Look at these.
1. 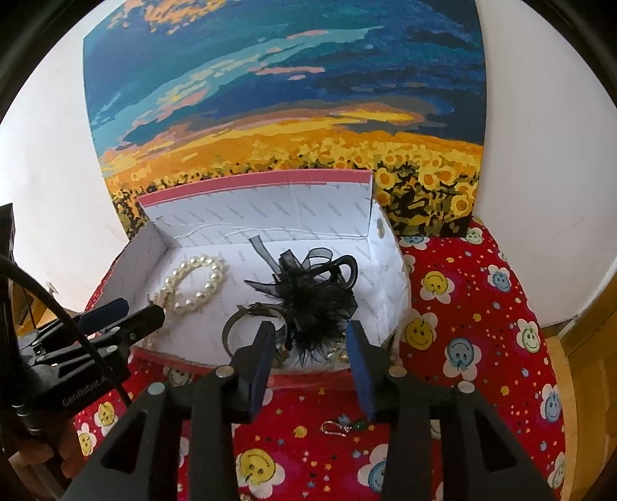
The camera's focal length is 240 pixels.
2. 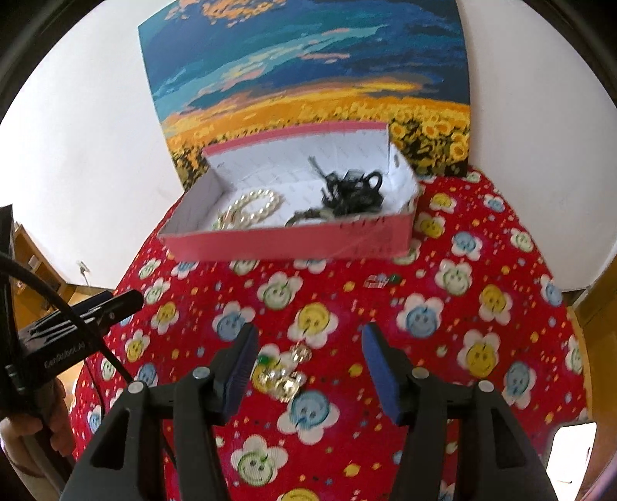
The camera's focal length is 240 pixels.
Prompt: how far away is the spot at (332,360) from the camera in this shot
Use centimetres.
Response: 16.2 cm

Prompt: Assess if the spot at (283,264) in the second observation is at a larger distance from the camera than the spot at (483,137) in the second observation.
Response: no

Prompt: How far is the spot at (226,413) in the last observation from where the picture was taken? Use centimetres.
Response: 6.4 cm

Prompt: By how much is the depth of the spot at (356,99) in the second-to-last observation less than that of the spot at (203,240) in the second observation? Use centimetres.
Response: 5.5 cm

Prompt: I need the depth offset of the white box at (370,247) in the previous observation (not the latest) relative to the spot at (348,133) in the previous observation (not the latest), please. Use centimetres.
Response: 4.8 cm

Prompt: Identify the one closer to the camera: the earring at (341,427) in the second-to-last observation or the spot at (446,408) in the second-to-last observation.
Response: the spot at (446,408) in the second-to-last observation

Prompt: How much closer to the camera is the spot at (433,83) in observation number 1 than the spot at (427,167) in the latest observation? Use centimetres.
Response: 14.9 cm

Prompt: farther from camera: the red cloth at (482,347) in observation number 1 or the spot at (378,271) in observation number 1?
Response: the spot at (378,271) in observation number 1

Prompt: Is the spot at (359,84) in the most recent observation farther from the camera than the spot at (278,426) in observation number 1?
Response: yes

